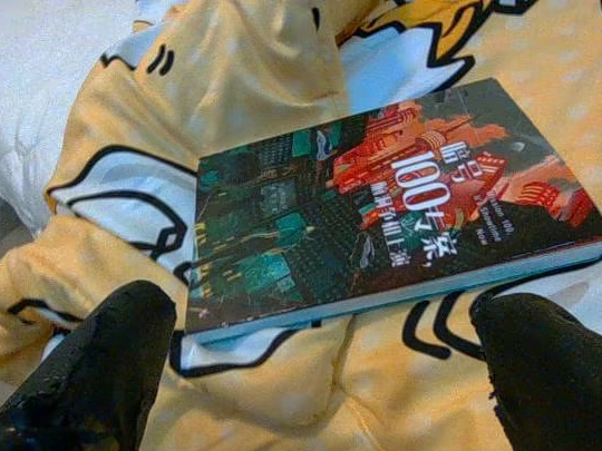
1. Pushing the book from its left side in the image, would it travel toward the middle or the edge of the photo?
The edge
2. If someone accidentally deleted half the image and the book vanished, which half went, right or left?
Right
